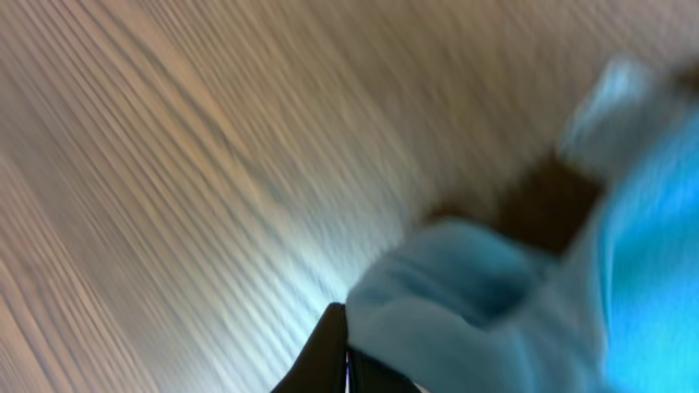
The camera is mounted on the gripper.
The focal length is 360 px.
<question>Fingertips to the dusty blue garment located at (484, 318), what's the distance?</question>
<answer>approx. 51 millimetres</answer>
